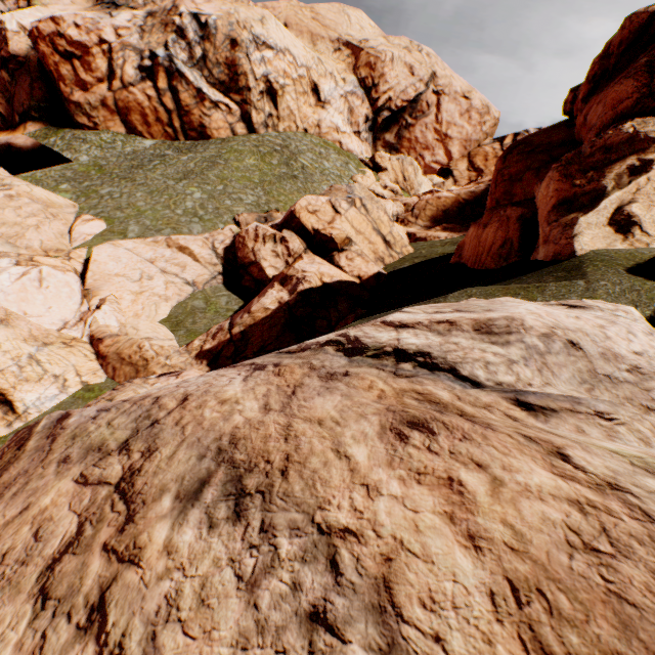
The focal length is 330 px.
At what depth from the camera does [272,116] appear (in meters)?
45.6

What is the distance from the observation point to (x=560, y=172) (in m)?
8.20

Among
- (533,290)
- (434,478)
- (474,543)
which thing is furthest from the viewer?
(533,290)

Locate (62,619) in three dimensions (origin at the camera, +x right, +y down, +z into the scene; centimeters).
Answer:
(-86, 95, 106)

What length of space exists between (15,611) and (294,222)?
83.5 ft

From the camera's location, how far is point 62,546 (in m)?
1.35

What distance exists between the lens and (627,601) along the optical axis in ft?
2.60

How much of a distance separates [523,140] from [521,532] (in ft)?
58.5

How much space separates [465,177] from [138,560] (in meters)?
67.8

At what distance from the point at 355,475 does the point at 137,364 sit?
18.4m

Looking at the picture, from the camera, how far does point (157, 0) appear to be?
157ft

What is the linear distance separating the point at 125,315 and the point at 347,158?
133 feet

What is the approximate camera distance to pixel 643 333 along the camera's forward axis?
2.60 meters

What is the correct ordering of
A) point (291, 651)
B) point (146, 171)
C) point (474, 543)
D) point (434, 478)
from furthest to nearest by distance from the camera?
point (146, 171) > point (434, 478) > point (474, 543) > point (291, 651)

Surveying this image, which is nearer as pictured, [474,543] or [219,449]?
[474,543]

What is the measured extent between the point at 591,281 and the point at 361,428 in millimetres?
5746

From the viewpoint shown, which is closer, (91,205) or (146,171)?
(91,205)

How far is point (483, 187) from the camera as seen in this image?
36812mm

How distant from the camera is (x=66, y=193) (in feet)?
103

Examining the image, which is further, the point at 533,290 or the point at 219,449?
the point at 533,290

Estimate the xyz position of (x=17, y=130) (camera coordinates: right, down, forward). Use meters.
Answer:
(-41.65, -26.51, 44.06)

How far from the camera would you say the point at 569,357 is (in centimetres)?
246

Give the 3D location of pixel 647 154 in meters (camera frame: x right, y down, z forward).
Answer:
(7.16, -3.88, 7.33)
